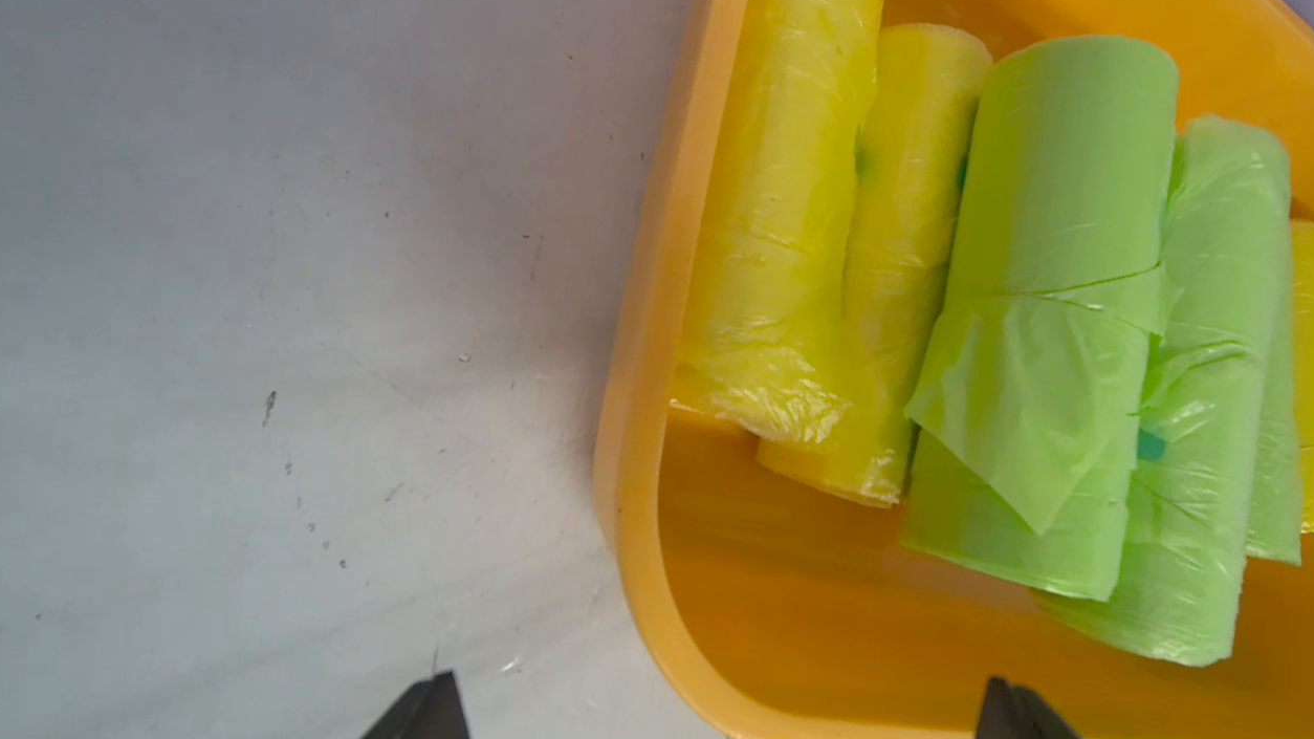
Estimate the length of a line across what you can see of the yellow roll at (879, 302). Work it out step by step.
Real size ≈ 13.0 cm
Opposite edges: (825, 488), (960, 31)
Apparent size = √((960 - 825)² + (488 - 31)²) = 477 px
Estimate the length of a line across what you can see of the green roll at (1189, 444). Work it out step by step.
Real size ≈ 13.6 cm
Opposite edges: (1126, 649), (1282, 147)
Apparent size = √((1282 - 1126)² + (649 - 147)²) = 526 px
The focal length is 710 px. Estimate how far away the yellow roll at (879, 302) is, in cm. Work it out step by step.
Depth = focal length · real size / apparent size = 710 · 13.0 / 477 = 19.4 cm
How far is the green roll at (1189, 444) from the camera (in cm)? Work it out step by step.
Depth = focal length · real size / apparent size = 710 · 13.6 / 526 = 18.4 cm
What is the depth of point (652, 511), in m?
0.13
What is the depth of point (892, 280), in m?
0.19
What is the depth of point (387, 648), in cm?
17.1
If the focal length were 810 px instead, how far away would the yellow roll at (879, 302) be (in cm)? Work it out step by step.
Depth = focal length · real size / apparent size = 810 · 13.0 / 477 = 22.1 cm
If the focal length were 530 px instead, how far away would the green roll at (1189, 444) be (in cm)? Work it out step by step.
Depth = focal length · real size / apparent size = 530 · 13.6 / 526 = 13.7 cm
